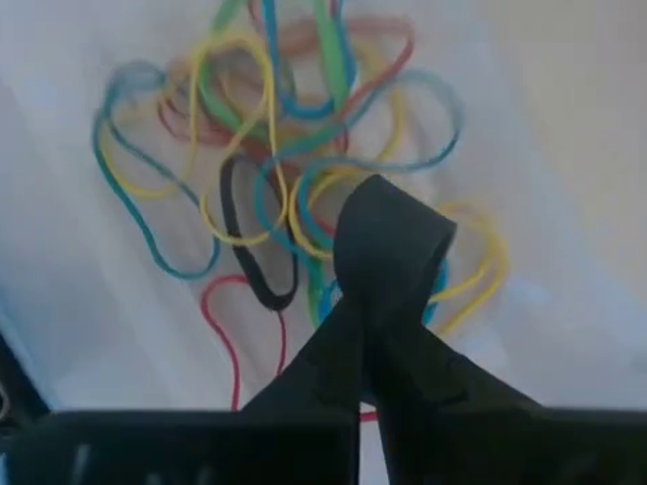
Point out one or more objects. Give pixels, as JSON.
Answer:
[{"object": "black strip", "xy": [390, 235]}]

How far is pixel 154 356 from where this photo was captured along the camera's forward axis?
0.611ft

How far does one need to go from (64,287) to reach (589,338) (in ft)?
0.73

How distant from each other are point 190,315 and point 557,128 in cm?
16.5

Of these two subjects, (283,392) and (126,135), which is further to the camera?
(126,135)

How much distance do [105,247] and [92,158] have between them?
0.04 m

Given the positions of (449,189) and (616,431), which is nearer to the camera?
(616,431)

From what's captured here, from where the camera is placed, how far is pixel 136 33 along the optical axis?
0.17 m

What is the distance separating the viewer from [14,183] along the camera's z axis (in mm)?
178

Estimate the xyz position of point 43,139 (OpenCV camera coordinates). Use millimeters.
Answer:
(-114, -42, 175)

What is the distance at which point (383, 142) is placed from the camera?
171mm

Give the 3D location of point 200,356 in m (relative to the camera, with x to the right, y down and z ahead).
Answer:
(-0.052, 0.048, 0.185)

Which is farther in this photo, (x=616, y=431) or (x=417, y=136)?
(x=417, y=136)

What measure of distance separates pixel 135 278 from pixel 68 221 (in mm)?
36

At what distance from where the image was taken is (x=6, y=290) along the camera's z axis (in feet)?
0.60

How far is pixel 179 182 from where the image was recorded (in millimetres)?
173

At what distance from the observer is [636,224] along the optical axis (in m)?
0.18

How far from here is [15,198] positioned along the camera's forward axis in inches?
7.03
